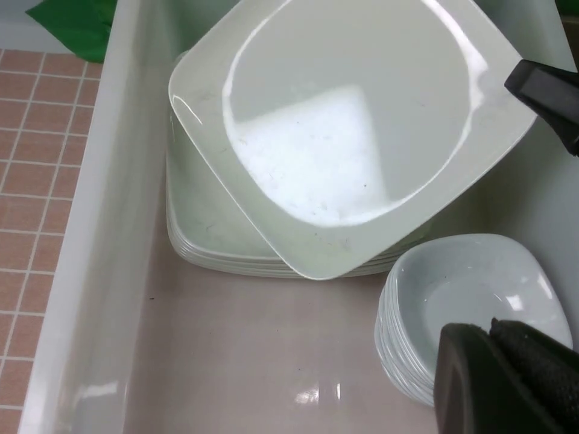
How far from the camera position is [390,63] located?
44.6 cm

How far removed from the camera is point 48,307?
1.112 ft

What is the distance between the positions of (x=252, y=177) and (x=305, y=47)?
0.392 feet

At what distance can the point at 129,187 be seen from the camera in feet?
1.436

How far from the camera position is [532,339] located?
0.106 m

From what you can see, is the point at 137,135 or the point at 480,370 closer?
the point at 480,370

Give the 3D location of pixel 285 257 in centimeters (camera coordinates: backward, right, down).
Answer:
(-44.0, -0.3, 3.3)

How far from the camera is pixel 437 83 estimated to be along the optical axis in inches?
17.06

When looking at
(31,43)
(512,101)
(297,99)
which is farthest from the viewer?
(31,43)

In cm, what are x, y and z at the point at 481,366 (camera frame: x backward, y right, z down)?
(-9.8, 3.4, 2.7)

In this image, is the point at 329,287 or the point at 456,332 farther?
the point at 329,287

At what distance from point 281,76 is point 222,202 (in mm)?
121

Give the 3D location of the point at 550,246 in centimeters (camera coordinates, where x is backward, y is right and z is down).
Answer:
(-47.2, 22.2, 2.5)

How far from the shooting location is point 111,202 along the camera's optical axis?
0.394 metres

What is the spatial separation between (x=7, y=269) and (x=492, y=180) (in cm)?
48.6

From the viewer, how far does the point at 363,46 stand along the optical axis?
0.453 meters

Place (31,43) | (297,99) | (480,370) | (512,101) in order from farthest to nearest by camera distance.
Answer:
(31,43), (297,99), (512,101), (480,370)

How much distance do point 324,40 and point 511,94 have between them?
0.156 metres

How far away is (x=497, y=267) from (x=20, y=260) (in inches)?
16.68

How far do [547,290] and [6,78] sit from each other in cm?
59.1

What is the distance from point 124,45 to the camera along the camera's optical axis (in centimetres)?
45.1

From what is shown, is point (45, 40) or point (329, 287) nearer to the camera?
point (329, 287)

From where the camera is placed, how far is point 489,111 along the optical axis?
414mm
